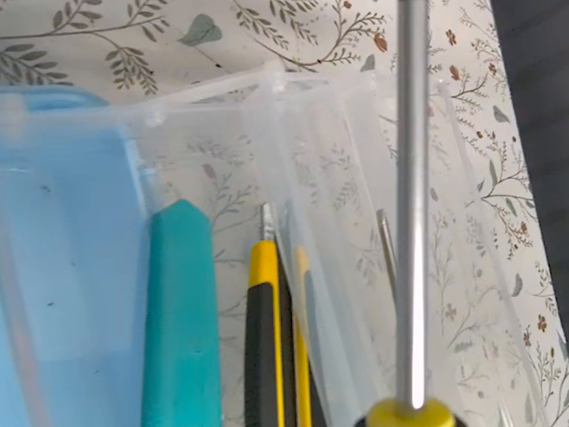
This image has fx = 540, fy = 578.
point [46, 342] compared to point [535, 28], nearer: point [46, 342]
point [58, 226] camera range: 289 millimeters
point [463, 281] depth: 454 millimeters
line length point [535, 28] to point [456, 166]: 283 millimeters
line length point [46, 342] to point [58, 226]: 50 millimeters
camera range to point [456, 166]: 484 millimeters
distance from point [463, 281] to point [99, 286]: 291 millimeters
